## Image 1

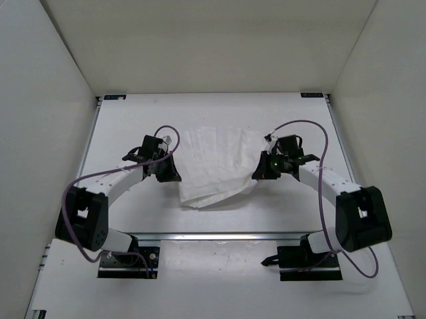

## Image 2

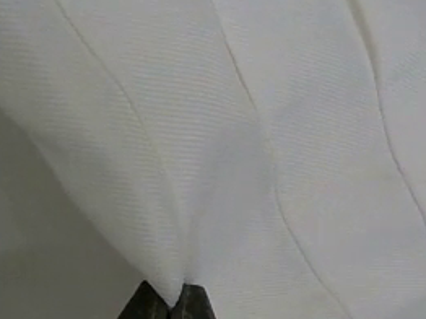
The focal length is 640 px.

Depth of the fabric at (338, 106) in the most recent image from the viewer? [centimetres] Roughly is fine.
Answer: About 21cm
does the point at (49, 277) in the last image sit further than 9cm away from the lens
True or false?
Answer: True
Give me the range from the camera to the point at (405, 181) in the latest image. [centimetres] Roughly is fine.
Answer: About 23cm
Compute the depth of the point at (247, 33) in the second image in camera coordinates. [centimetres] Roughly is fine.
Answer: About 19cm
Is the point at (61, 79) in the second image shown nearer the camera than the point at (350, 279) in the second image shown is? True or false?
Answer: True
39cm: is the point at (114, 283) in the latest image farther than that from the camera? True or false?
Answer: False
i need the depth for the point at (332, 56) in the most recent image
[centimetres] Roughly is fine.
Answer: About 21cm
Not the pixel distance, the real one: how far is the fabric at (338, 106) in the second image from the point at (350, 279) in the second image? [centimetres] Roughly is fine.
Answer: About 6cm
